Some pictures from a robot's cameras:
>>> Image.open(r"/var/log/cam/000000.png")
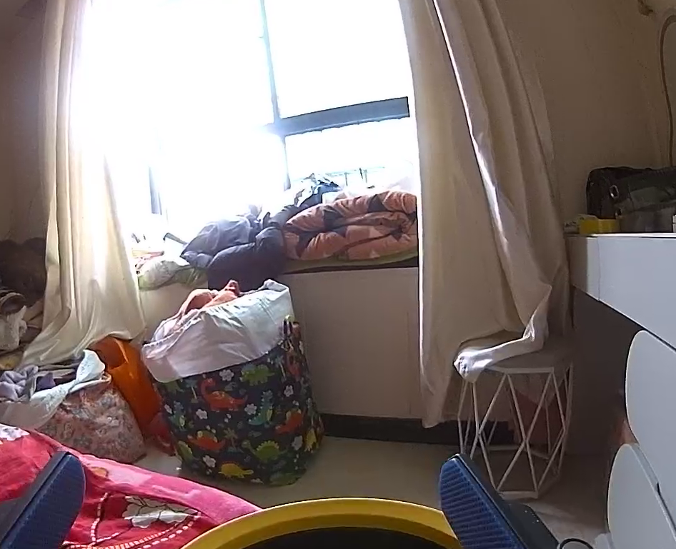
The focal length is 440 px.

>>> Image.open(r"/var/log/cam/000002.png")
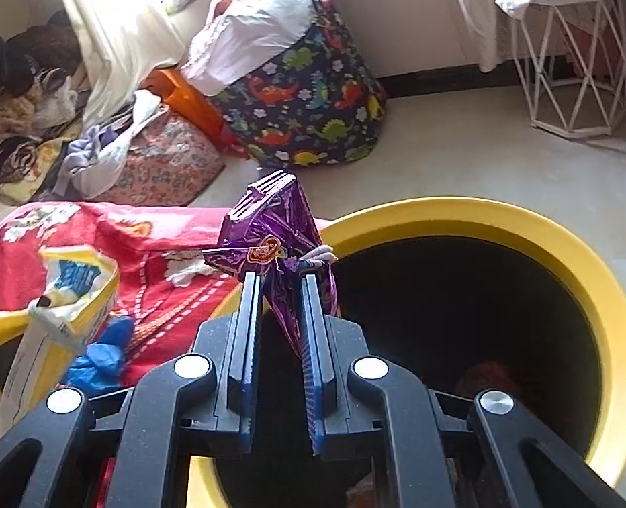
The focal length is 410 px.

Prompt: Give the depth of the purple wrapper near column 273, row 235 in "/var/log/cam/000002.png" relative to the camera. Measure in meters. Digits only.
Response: 0.15

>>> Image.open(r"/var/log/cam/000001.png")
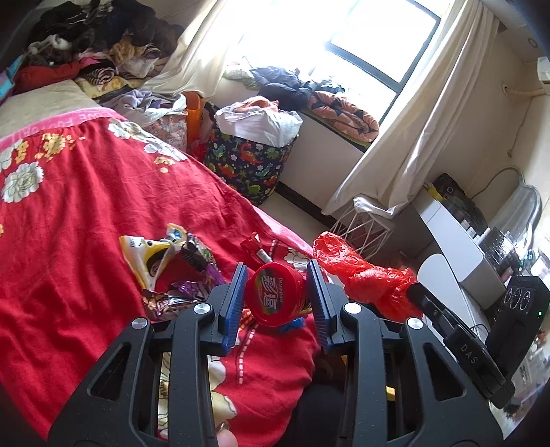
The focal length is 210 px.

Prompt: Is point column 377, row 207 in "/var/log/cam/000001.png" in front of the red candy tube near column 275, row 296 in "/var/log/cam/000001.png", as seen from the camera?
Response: no

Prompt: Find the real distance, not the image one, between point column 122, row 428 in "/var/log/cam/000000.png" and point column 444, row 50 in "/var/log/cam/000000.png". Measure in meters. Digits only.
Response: 1.76

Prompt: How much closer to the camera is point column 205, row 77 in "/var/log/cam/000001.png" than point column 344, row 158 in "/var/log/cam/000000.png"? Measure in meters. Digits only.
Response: 0.96

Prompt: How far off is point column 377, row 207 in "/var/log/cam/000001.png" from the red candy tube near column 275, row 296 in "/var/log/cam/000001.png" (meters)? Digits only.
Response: 1.22

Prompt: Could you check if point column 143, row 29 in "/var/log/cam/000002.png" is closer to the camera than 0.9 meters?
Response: no

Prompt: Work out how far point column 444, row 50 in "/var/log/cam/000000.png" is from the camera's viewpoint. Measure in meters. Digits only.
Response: 1.22

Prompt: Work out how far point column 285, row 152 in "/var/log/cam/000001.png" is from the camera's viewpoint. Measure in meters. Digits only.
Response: 1.24

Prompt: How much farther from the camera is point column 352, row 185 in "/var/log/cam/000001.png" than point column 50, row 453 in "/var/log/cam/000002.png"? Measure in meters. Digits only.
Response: 1.25

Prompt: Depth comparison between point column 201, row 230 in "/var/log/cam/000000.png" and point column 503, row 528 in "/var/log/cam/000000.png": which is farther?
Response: point column 201, row 230 in "/var/log/cam/000000.png"

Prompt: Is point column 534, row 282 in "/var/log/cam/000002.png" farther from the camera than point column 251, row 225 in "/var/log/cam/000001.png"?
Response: no

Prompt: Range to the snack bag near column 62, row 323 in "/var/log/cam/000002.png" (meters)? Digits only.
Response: 0.14

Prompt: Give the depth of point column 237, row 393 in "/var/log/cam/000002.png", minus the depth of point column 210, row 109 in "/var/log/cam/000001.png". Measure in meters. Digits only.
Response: -1.36

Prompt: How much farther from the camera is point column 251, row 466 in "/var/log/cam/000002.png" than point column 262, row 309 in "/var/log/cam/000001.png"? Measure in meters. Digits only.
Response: 0.14

